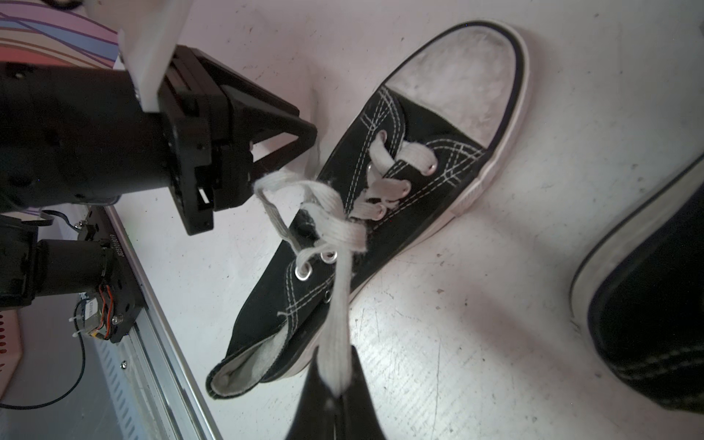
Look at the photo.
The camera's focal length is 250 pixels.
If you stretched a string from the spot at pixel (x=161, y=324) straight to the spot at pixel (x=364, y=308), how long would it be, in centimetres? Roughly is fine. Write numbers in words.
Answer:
Twenty-five centimetres.
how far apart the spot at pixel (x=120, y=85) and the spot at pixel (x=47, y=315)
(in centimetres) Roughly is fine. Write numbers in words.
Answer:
Fifty-four centimetres.
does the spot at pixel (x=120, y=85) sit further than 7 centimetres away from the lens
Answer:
Yes.
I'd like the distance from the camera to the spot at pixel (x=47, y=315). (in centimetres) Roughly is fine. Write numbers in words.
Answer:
Forty-two centimetres.
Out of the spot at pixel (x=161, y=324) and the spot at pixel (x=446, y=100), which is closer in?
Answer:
The spot at pixel (x=446, y=100).
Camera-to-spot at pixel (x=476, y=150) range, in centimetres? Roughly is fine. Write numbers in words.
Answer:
Twelve centimetres.
